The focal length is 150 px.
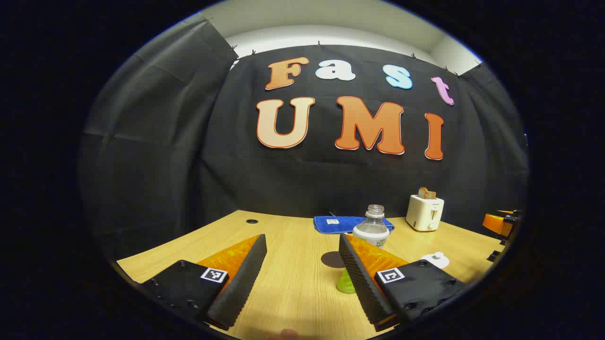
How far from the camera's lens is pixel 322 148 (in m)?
0.641

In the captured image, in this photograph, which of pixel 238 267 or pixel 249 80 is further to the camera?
pixel 249 80

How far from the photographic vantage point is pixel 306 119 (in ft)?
2.132

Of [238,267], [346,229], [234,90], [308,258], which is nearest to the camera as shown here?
[238,267]

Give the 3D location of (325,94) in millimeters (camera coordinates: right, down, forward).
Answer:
(110, -435, 645)

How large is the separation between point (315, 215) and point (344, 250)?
1.801 feet

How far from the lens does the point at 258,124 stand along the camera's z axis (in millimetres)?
683

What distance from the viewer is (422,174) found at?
65.0 centimetres

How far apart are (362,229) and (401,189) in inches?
23.51

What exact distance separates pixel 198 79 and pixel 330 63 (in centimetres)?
79.4

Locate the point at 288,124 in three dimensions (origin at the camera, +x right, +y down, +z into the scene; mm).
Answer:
(-71, -255, 668)

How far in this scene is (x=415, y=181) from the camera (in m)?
0.647

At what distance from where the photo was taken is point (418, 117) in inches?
25.85

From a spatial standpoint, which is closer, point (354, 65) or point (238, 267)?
point (238, 267)

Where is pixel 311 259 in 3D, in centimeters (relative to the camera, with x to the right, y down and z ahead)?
(1.8, 23.1, 30.0)

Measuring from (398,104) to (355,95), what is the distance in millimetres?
273

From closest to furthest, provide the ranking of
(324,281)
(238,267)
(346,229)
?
(238,267) → (324,281) → (346,229)

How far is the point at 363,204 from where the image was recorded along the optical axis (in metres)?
0.643

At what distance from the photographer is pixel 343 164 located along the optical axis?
0.641m

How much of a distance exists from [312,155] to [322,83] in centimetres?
44.3

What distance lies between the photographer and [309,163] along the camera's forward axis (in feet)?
2.108

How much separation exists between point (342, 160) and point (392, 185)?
294mm

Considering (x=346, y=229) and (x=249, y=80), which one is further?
(x=249, y=80)
